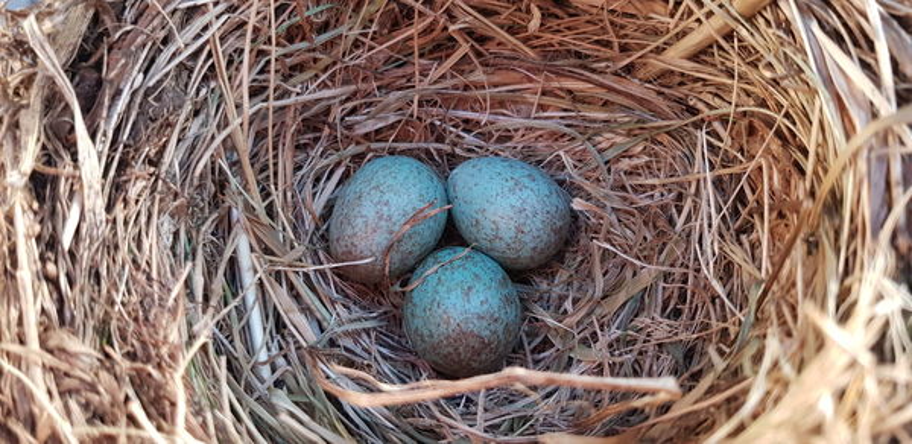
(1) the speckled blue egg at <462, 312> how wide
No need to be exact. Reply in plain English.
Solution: Around 2 centimeters, I'd say.
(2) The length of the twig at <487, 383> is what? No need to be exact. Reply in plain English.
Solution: My estimate is 6 centimeters.
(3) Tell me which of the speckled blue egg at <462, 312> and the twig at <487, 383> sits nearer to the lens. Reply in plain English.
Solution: The nearer one is the twig.
